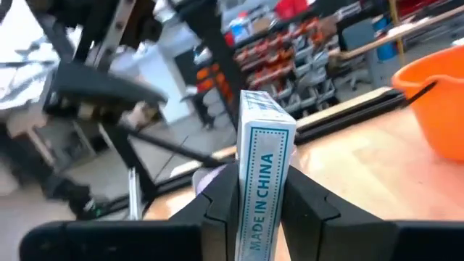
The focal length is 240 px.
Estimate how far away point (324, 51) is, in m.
2.003
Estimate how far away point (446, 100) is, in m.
0.282
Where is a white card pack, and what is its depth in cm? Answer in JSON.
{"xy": [266, 124], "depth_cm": 8.1}
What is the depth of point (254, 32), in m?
2.093
